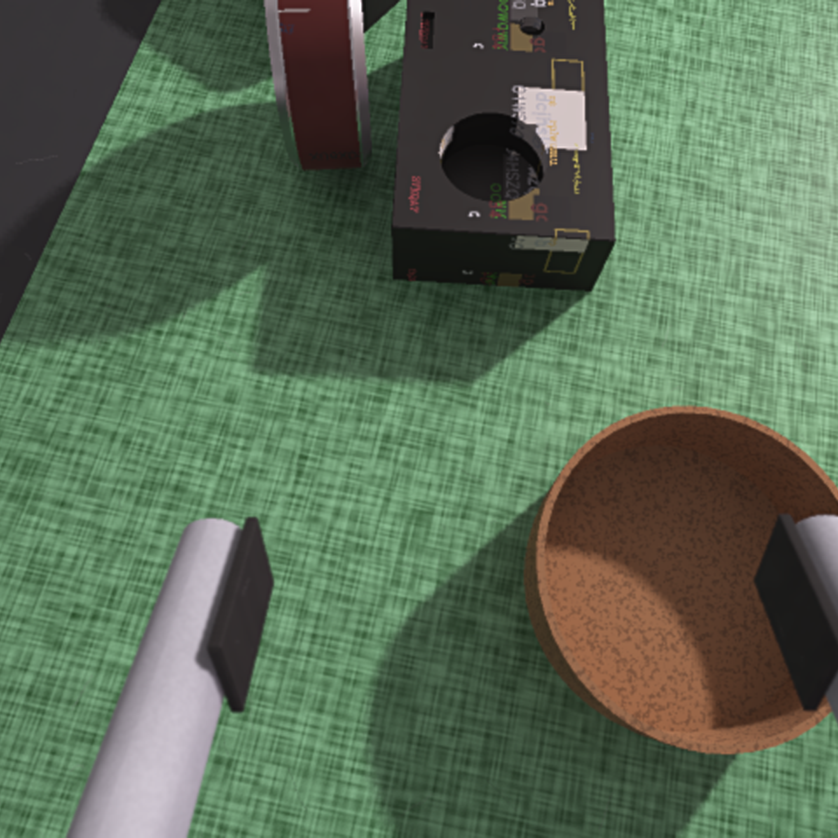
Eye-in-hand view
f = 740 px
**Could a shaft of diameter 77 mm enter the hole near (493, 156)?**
no

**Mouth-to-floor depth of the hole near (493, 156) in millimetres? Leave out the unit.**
20

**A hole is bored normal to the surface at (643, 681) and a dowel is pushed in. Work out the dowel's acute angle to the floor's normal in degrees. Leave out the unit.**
0

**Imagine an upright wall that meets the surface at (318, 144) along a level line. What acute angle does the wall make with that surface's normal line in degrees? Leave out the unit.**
90

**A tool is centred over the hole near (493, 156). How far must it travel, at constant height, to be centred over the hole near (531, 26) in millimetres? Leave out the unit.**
73

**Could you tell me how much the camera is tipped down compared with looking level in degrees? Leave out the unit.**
71

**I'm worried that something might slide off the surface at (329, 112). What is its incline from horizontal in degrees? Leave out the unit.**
69

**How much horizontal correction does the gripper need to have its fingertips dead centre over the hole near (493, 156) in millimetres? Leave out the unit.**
179

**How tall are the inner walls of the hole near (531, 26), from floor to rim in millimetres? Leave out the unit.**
5

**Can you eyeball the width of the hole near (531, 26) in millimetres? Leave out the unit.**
11

